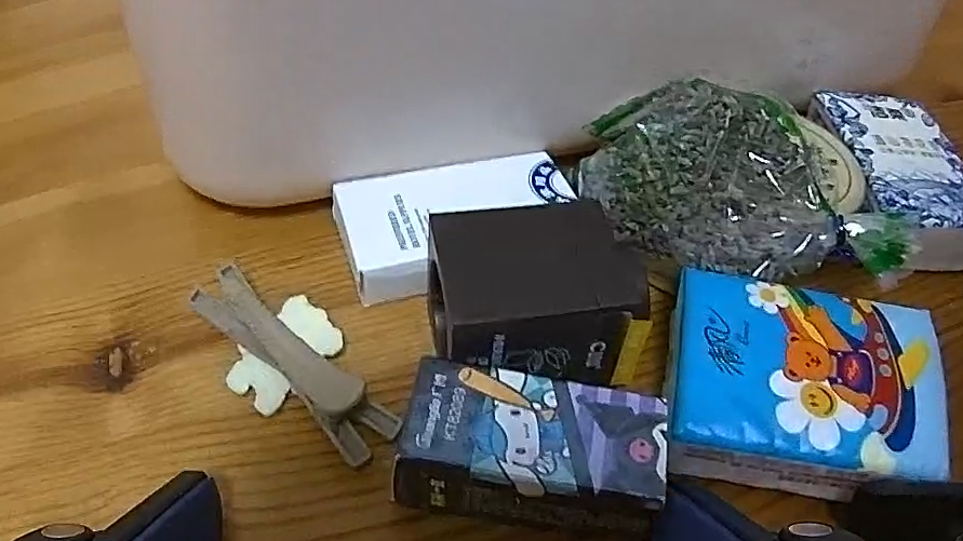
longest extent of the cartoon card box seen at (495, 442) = 0.05m
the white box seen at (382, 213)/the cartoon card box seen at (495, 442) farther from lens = the white box
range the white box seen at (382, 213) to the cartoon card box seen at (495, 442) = 0.08m
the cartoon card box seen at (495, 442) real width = 0.03m
